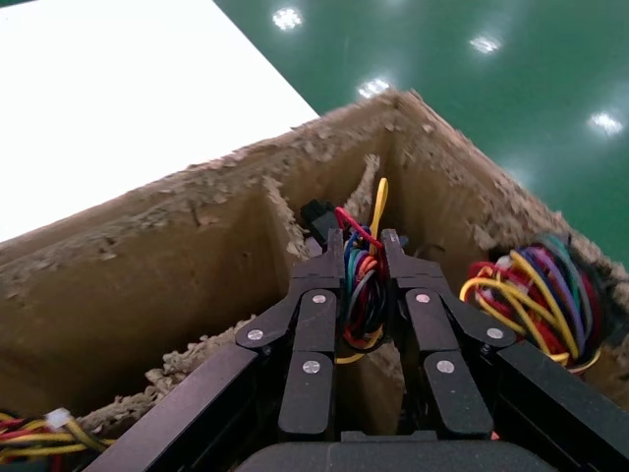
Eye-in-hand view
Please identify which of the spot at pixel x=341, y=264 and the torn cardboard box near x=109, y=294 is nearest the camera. The spot at pixel x=341, y=264
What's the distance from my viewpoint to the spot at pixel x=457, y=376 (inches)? ~3.3 in
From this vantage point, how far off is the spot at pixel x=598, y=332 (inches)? ~7.6 in
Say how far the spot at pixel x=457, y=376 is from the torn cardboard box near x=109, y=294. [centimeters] ~22.2 cm
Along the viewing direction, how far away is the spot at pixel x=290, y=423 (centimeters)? ~7.4 cm
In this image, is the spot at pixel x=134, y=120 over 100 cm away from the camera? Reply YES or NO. NO
